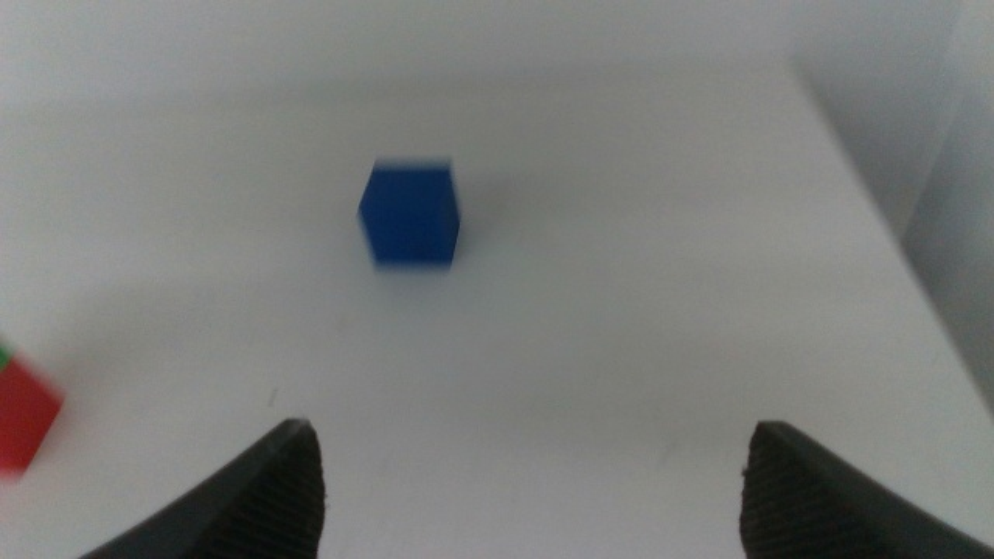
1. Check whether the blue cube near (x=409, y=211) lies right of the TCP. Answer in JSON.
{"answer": false}
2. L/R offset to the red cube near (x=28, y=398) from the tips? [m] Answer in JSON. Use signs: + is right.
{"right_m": -0.251}
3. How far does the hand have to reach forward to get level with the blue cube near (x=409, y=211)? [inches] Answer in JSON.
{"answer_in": 11.8}
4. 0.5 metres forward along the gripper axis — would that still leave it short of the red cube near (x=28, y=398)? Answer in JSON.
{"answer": false}
